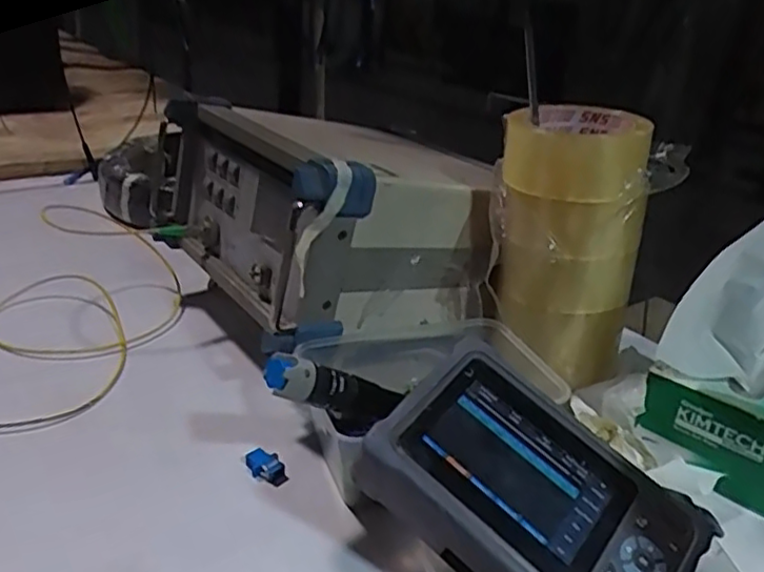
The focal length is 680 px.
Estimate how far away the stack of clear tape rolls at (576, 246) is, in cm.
55.0
